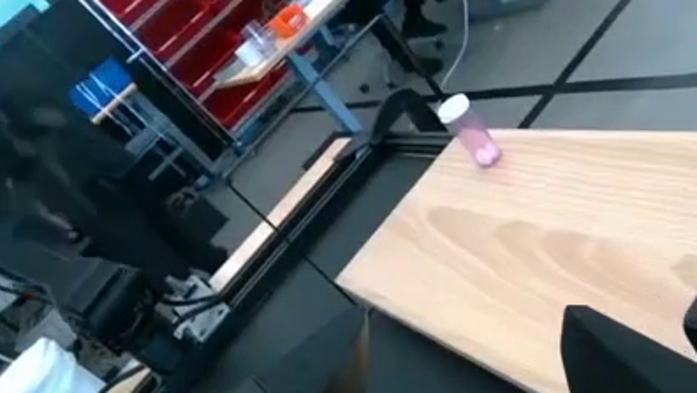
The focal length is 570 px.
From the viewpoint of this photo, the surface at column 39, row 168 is 19.4 inches away.
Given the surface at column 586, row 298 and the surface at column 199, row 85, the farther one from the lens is the surface at column 199, row 85.
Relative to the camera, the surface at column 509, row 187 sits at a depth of 17.2 inches.
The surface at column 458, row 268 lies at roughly 16.1 inches from the camera.
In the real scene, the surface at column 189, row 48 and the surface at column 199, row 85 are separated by 10.0 inches, point to point.
